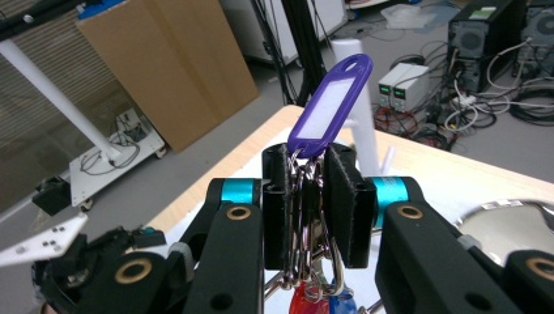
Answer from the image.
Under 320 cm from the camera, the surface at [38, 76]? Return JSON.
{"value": true}

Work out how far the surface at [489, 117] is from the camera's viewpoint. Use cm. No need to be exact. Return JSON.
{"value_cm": 126}

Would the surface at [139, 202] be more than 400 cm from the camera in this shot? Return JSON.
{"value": false}

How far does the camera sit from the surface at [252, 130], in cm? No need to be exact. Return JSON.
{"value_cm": 183}

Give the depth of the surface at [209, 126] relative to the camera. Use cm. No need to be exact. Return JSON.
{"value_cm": 198}

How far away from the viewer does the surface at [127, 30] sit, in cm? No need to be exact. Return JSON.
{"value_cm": 146}

